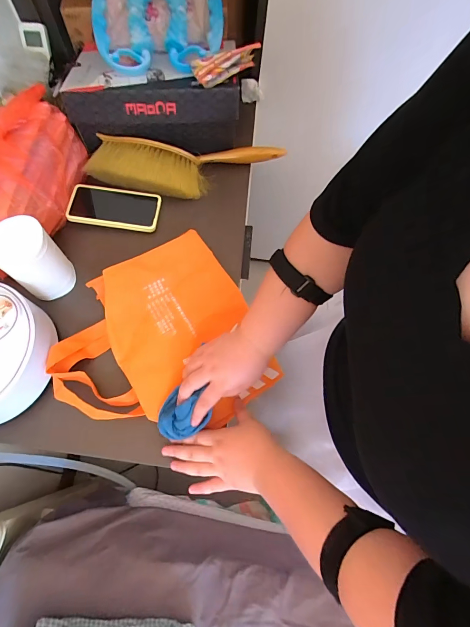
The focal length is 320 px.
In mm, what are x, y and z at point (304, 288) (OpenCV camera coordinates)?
(76, -30, 375)

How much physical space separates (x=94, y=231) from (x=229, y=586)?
0.708 m

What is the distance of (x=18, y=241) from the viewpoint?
43.7cm

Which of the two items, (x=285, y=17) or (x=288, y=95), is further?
(x=288, y=95)

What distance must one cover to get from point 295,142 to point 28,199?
0.684 m

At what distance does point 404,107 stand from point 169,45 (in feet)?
1.603

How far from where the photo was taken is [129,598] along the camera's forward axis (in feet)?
1.849

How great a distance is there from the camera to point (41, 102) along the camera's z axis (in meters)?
0.523

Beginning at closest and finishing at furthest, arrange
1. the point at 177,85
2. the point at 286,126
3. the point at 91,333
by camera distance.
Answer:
the point at 91,333, the point at 177,85, the point at 286,126

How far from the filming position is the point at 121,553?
23.30 inches

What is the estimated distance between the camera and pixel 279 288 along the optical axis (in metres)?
0.384

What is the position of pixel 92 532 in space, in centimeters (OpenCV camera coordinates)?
(-28.4, 42.6, 60.7)

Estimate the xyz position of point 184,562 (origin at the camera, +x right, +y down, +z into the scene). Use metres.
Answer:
(-0.102, 0.472, 0.611)

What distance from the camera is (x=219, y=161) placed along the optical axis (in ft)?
2.093

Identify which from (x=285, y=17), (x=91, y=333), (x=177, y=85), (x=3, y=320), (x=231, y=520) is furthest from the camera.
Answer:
(x=231, y=520)

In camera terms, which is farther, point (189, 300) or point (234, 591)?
point (234, 591)

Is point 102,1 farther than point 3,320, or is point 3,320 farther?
point 102,1

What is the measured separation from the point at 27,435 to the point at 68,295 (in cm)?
22.9

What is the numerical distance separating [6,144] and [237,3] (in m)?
0.603

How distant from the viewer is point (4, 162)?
0.454 m

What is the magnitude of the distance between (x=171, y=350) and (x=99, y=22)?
58.8 centimetres

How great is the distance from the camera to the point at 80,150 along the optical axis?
22.88 inches

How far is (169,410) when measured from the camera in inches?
17.18
